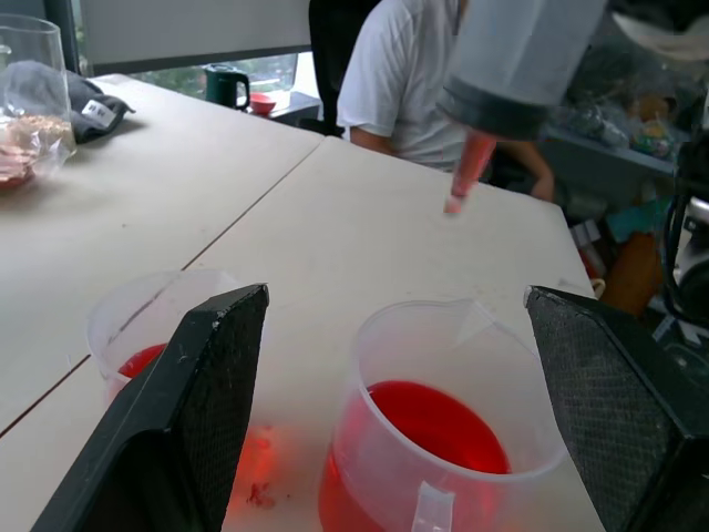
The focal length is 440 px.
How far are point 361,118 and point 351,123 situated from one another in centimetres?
2.3

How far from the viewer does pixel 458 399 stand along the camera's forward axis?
0.750 ft

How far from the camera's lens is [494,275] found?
449mm

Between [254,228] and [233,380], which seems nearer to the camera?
[233,380]

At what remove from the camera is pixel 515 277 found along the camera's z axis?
454 millimetres

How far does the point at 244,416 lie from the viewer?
0.08 m

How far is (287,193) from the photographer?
502mm

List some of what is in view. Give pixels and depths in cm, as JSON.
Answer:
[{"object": "white shirt", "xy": [404, 79], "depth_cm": 88.7}]

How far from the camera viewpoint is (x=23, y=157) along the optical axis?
394mm

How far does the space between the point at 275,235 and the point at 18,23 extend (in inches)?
12.49

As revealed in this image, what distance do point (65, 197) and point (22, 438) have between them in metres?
0.26

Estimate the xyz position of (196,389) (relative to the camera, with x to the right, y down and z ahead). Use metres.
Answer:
(-0.023, 0.017, 0.062)

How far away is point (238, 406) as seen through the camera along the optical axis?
78 millimetres

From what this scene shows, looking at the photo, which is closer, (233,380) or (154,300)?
(233,380)

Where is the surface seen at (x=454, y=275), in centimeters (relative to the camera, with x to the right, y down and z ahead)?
(9.8, 0.7, 43.2)

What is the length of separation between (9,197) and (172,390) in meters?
0.44

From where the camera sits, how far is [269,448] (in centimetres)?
24.4

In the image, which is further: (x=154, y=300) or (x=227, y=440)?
(x=154, y=300)
